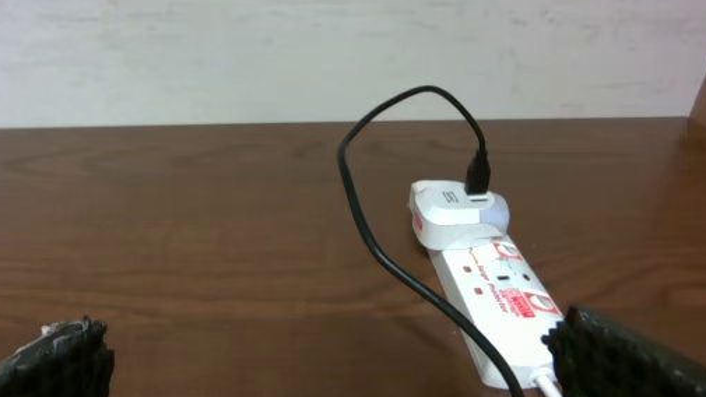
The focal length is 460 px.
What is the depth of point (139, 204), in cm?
44.9
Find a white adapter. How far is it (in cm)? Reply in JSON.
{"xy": [494, 288], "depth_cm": 30.3}
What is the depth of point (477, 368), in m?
0.28
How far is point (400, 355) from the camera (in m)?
0.29
